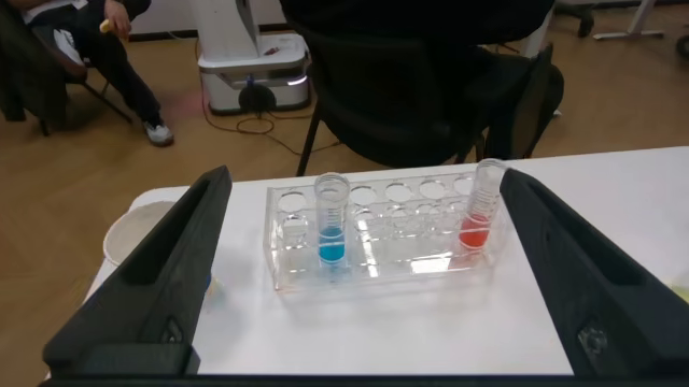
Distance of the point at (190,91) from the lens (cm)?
The depth is 218 cm.
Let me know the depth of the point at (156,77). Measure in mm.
Close to 2334 mm.
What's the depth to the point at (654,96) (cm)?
Close to 202 cm.
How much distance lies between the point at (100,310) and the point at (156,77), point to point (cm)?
approx 267 cm
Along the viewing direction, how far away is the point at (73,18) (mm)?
Roughly 1479 mm.
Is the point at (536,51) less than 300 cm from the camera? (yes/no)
yes
